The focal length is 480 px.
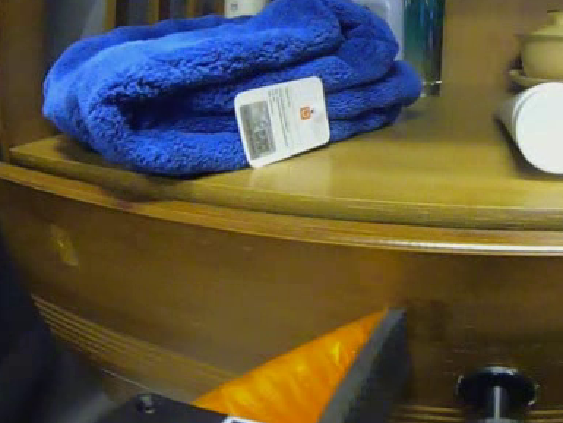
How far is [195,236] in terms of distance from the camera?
18.0 centimetres

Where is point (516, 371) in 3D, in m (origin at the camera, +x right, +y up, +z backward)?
(0.071, -0.065, -0.140)

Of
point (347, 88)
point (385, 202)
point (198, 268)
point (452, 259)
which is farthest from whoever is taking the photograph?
point (347, 88)

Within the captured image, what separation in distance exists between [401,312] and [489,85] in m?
0.38

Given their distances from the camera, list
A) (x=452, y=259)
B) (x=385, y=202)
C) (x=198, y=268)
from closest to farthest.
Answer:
1. (x=452, y=259)
2. (x=385, y=202)
3. (x=198, y=268)

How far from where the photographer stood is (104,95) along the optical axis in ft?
0.54

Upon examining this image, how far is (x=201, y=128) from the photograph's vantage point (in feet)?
0.64

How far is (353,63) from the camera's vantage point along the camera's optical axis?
22.9 centimetres

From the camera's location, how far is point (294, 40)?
205 millimetres

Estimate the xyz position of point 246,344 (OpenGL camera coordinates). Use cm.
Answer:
(-1.9, -6.1, -19.1)

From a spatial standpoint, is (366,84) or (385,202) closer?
(385,202)

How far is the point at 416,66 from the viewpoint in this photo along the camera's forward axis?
0.39 meters

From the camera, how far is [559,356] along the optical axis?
0.445 ft

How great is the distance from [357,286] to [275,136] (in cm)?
8.9

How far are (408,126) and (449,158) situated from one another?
0.07 m

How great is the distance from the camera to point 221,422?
92 millimetres

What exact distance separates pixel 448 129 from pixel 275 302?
158 millimetres

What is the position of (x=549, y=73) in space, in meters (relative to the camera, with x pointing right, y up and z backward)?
(0.221, 0.133, -0.341)

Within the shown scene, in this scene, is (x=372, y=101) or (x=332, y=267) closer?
(x=332, y=267)

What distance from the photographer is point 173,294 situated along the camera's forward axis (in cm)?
20.0

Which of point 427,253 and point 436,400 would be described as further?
point 436,400

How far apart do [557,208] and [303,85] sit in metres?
0.13

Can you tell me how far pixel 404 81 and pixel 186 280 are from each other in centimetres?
17.5
